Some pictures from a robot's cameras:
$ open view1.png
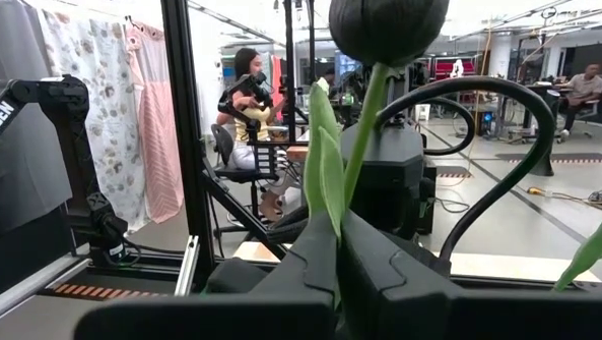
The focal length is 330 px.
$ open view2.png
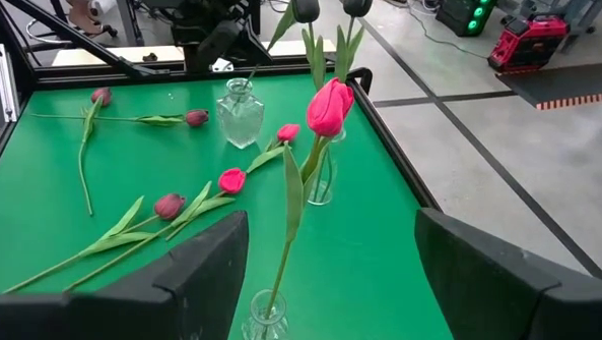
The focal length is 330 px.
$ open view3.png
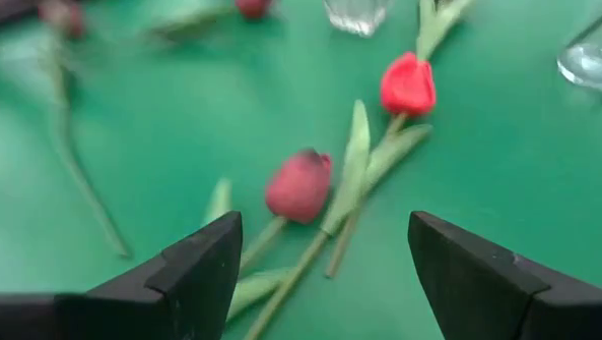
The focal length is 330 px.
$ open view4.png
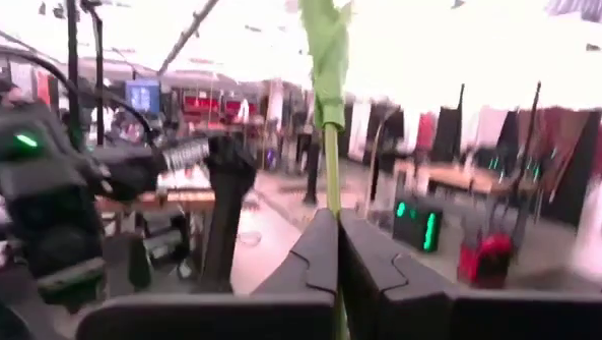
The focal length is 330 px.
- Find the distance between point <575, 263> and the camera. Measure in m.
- 3.38 m
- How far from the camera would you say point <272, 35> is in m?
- 5.12 m
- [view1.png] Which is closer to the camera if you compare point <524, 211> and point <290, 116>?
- point <290, 116>
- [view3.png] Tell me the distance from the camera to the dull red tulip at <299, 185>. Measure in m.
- 0.19 m
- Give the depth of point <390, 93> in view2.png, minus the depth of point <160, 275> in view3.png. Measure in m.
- 2.28 m
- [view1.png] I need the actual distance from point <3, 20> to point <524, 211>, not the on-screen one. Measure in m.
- 4.04 m
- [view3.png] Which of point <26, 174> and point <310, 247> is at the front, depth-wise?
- point <310, 247>
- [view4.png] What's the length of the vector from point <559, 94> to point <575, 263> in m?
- 1.93 m
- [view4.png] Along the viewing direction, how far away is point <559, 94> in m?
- 3.92 m
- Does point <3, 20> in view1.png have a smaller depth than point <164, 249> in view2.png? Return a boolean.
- false
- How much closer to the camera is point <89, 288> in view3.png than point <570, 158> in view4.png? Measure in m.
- 3.95 m
